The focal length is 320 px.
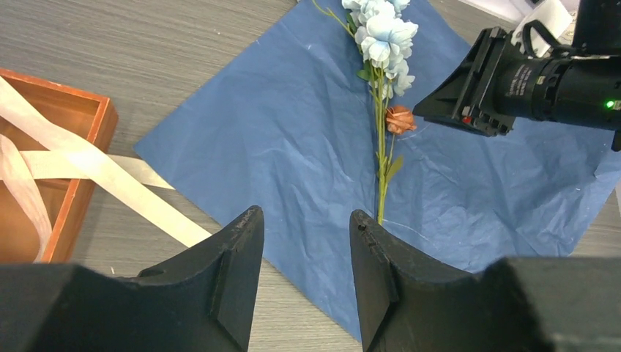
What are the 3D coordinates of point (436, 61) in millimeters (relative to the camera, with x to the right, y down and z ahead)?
(218, -202, 545)

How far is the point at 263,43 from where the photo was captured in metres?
0.433

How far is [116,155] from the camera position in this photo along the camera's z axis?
13.28 inches

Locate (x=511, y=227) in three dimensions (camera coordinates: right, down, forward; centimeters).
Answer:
(30.3, 7.5, 47.2)

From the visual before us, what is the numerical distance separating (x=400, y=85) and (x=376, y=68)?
0.150ft

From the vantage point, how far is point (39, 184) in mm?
273

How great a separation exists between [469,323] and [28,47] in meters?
0.457

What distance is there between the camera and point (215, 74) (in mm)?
398

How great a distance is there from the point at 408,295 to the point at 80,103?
0.361 m

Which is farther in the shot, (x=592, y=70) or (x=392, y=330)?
(x=592, y=70)

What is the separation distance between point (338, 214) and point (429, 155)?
184 millimetres

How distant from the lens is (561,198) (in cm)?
46.4

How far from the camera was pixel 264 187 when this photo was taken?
38.3cm

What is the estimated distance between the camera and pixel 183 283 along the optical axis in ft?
0.203

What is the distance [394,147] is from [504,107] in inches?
6.73

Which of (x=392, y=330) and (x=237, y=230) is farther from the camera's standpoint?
(x=237, y=230)

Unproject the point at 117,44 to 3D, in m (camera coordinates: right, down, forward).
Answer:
(-0.224, -0.155, 0.364)

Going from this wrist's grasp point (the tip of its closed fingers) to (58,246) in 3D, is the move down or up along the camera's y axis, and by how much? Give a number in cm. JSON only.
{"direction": "down", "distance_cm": 4.1}

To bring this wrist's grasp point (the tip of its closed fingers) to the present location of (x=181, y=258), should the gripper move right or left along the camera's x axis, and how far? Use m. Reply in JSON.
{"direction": "left", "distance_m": 0.033}

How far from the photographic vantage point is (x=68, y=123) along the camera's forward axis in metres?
0.324

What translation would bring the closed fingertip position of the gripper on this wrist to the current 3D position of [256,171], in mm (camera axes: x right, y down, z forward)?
(-63, -25, 235)

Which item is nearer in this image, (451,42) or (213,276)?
(213,276)

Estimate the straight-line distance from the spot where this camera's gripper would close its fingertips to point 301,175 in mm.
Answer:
255

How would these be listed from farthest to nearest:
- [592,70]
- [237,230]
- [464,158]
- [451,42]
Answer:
1. [451,42]
2. [464,158]
3. [592,70]
4. [237,230]

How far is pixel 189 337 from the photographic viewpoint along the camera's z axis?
0.062 metres

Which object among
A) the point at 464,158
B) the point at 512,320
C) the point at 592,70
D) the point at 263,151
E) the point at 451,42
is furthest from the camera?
the point at 451,42

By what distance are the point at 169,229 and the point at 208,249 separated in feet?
0.900
